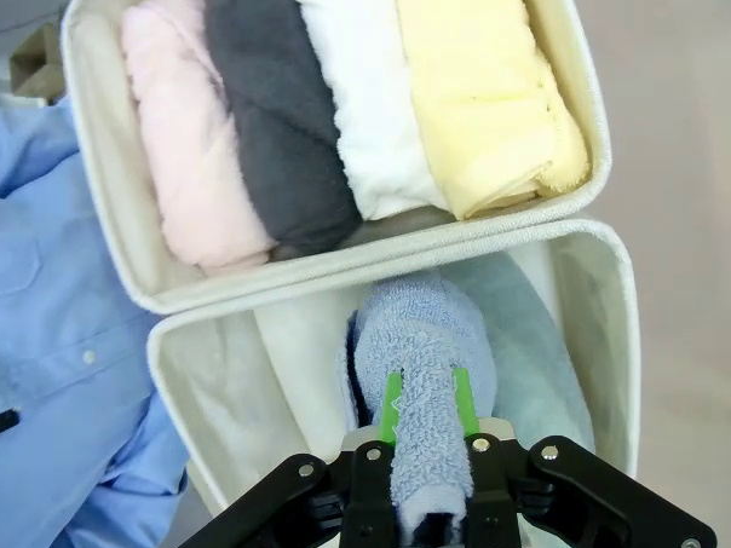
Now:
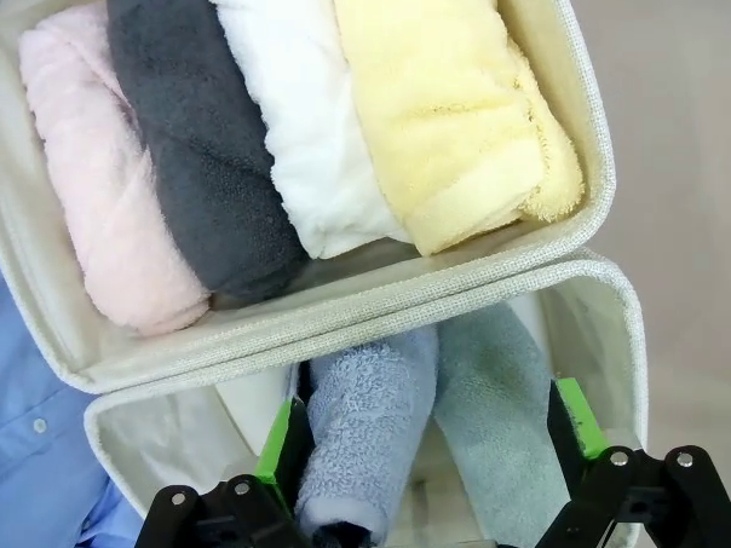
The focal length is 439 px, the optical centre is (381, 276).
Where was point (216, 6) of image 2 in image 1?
[300, 5]
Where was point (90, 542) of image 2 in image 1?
[113, 482]
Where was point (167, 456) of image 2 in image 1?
[213, 390]
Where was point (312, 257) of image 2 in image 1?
[364, 218]
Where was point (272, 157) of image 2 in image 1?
[339, 132]
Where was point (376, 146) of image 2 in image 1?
[426, 126]
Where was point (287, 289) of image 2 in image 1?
[339, 245]
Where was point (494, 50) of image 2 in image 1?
[524, 56]
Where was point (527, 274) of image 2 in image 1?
[538, 226]
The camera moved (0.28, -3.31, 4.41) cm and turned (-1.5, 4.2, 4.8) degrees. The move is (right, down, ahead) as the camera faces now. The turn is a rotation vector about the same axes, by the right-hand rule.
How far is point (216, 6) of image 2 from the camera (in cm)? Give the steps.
In image 1: (300, 5)
Lens distortion: too large to triangulate
Depth by eye: about 18.7 cm
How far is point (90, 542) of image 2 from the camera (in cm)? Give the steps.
In image 1: (113, 482)
Lens distortion: too large to triangulate
Depth by eye: about 30.9 cm
